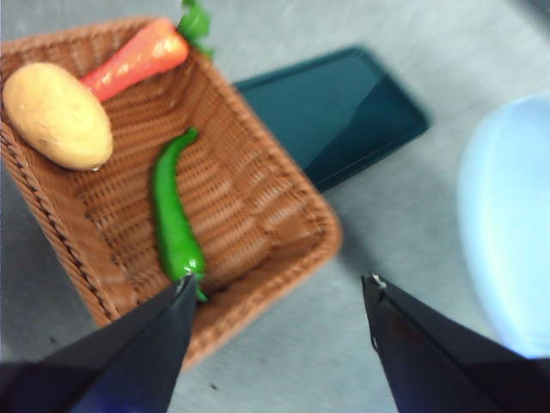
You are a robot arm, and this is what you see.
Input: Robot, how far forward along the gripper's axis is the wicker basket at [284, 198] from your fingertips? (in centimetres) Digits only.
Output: 21.4
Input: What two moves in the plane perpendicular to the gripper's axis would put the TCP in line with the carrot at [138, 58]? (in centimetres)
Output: 12.7 to the left and 7.3 up
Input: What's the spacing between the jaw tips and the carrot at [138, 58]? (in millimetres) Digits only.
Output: 298
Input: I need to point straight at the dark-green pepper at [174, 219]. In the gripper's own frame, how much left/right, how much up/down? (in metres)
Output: 0.086 to the left and 0.048 down
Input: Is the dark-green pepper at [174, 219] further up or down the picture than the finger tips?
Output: Up.
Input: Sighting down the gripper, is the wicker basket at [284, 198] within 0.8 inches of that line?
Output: No.
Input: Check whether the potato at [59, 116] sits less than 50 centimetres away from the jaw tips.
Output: Yes.
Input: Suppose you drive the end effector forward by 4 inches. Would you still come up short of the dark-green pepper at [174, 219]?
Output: Yes.
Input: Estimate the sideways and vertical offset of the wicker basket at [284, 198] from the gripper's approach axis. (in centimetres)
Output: 0.2 to the right and 4.3 down
